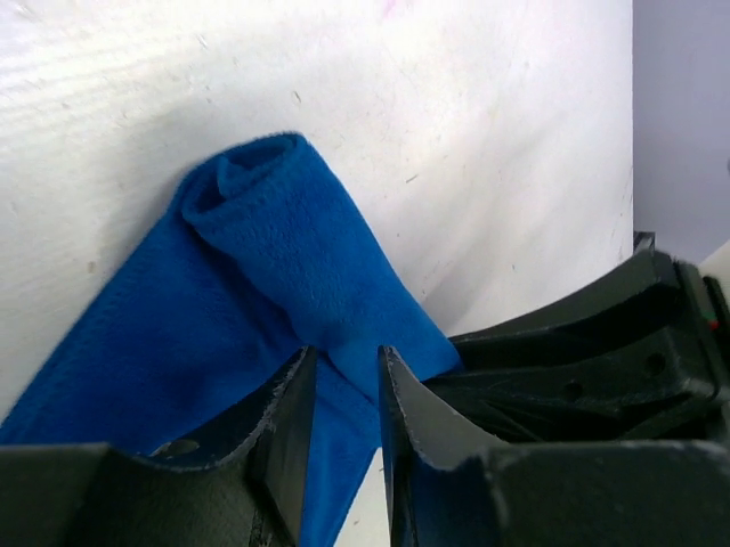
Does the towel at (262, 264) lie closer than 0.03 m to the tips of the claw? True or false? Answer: false
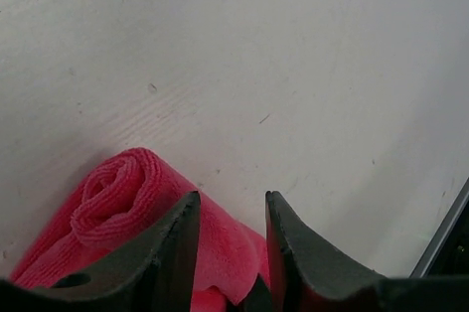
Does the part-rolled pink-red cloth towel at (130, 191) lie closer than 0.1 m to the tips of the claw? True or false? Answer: true
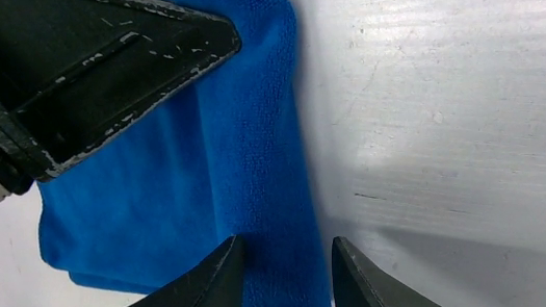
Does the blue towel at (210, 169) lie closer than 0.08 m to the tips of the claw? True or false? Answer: true
